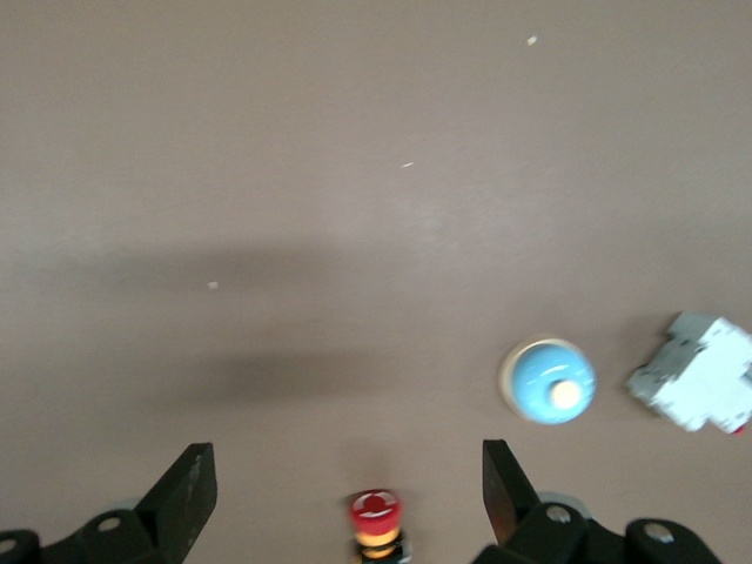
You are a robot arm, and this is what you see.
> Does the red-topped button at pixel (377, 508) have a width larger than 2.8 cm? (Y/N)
Y
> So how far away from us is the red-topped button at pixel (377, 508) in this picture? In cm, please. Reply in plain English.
The red-topped button at pixel (377, 508) has a depth from the camera of 33.4 cm.
